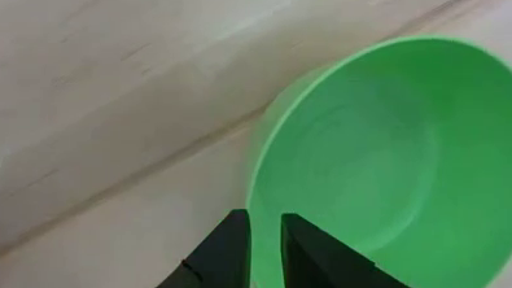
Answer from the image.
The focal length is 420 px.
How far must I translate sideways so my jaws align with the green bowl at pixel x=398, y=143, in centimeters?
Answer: right: 6.6 cm
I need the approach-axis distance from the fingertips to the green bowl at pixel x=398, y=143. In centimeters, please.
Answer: 8.1 cm
